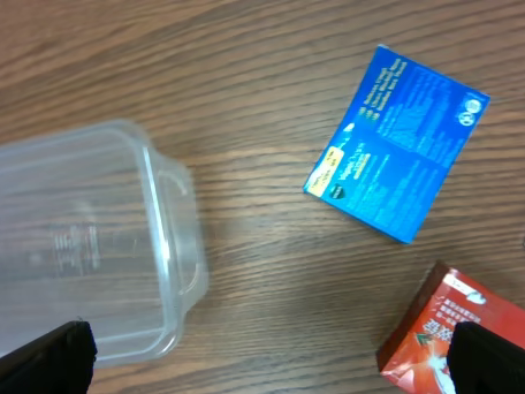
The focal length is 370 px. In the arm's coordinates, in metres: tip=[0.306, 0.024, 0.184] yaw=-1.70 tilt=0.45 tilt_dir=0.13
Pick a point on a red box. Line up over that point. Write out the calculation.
Red box: pixel (451, 300)
Going straight down, the gripper lands at: (298, 252)
Offset right in the image ≈ 0.102 m
Offset up in the image ≈ -0.025 m
Image right, in the arm's axes = (cos(yaw), sin(yaw)) = (cos(-1.70), sin(-1.70)) = (-0.129, -0.992)
Image up, in the arm's axes = (-sin(yaw), cos(yaw)) = (0.992, -0.129)
Move = offset right · image right + offset up · image up = 0.102 · (-0.129, -0.992) + (-0.025) · (0.992, -0.129) = (-0.038, -0.098) m
Goal = tip + move = (0.306, 0.024) + (-0.038, -0.098) = (0.268, -0.074) m
Length of the move = √((-0.038)² + (-0.098)²) = 0.105 m
Lined up before the move (within 0.02 m)? 0.105 ≥ 0.02, so no
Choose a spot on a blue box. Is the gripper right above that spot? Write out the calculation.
Blue box: pixel (413, 114)
Going straight down, the gripper lands at: (298, 252)
Offset right in the image ≈ 0.078 m
Offset up in the image ≈ 0.098 m
Image right, in the arm's axes = (cos(yaw), sin(yaw)) = (cos(-1.70), sin(-1.70)) = (-0.129, -0.992)
Image up, in the arm's axes = (-sin(yaw), cos(yaw)) = (0.992, -0.129)
Move = offset right · image right + offset up · image up = 0.078 · (-0.129, -0.992) + 0.098 · (0.992, -0.129) = (0.087, -0.090) m
Goal = tip + move = (0.306, 0.024) + (0.087, -0.090) = (0.393, -0.066) m
Length of the move = √(0.087² + (-0.090)²) = 0.125 m
Lined up (within 0.02 m)? 0.125 ≥ 0.02, so no
